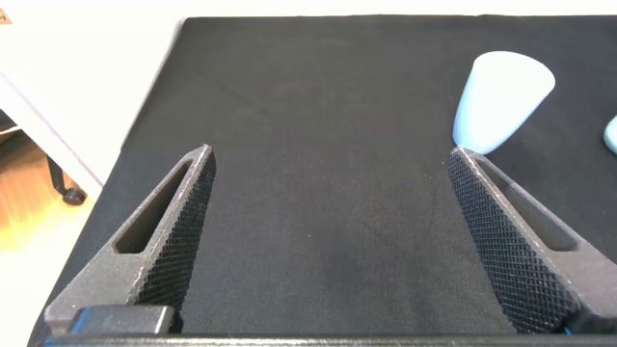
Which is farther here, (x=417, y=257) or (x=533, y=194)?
(x=533, y=194)

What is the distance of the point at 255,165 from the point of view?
390 millimetres

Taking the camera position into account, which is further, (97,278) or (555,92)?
(555,92)

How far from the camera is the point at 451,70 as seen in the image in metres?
0.502

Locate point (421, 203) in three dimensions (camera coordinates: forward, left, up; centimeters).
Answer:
(35.0, -13.4, -3.5)

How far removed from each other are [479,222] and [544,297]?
31 mm

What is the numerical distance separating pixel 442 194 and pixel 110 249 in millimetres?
348

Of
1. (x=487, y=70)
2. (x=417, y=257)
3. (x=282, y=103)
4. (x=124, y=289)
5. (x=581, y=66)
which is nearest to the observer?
(x=124, y=289)

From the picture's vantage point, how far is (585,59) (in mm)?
512

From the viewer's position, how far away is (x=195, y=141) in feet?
1.373

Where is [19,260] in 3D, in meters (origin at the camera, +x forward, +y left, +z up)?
(1.133, 1.039, -0.325)

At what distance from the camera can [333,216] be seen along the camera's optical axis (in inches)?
13.51

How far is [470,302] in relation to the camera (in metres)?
0.285

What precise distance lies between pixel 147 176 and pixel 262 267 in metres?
0.190

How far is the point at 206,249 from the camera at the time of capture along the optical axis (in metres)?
0.322

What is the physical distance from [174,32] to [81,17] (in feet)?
0.655

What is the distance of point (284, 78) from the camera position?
0.496 metres

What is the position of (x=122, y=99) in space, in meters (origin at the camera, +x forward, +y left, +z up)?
(0.445, 0.258, 0.104)

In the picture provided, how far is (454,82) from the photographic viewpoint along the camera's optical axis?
0.481 m

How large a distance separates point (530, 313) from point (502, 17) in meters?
0.711

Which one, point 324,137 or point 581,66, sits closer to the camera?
point 324,137

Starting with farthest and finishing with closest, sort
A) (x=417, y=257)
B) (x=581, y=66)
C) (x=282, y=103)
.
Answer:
(x=581, y=66)
(x=282, y=103)
(x=417, y=257)

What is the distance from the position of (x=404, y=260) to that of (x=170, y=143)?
0.325m
